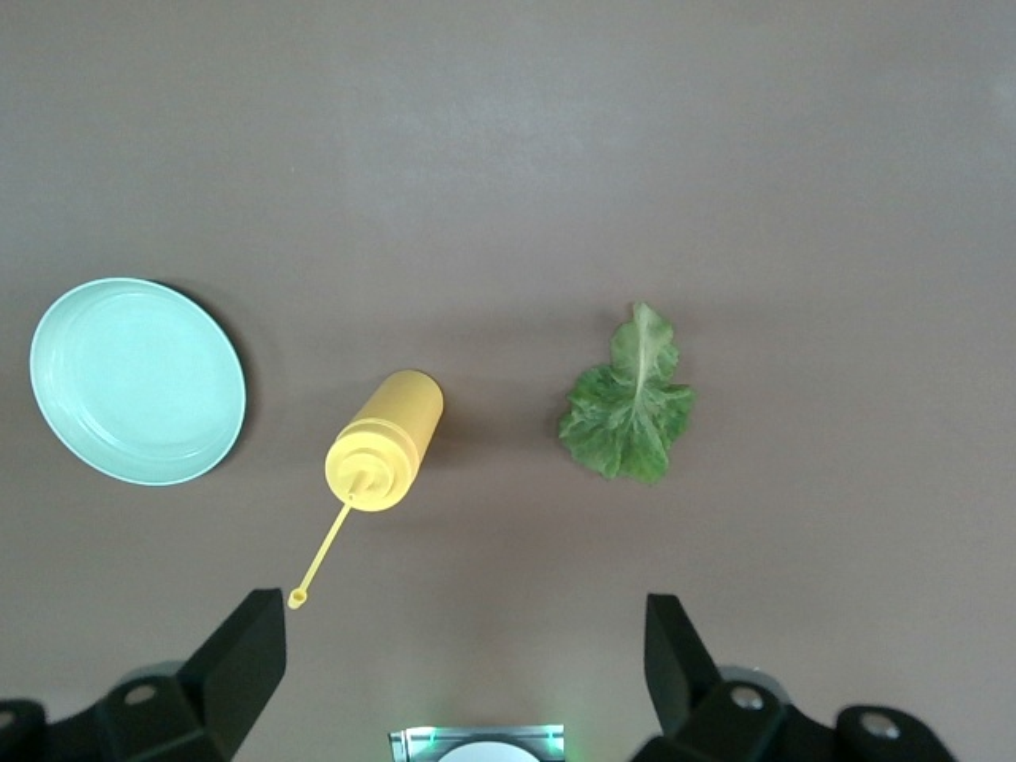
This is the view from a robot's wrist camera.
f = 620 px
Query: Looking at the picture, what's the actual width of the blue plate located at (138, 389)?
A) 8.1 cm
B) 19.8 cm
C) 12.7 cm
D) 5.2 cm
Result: B
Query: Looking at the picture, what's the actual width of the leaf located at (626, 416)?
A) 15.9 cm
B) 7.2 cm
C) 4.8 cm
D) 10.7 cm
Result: D
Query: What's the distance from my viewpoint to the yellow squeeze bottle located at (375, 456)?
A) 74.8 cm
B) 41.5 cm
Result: B
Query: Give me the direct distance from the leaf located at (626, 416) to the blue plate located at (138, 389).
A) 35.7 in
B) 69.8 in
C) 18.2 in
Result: C
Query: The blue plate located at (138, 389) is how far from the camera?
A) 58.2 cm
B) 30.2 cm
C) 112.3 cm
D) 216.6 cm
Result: A
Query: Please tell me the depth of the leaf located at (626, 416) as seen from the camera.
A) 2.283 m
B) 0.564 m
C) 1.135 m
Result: B
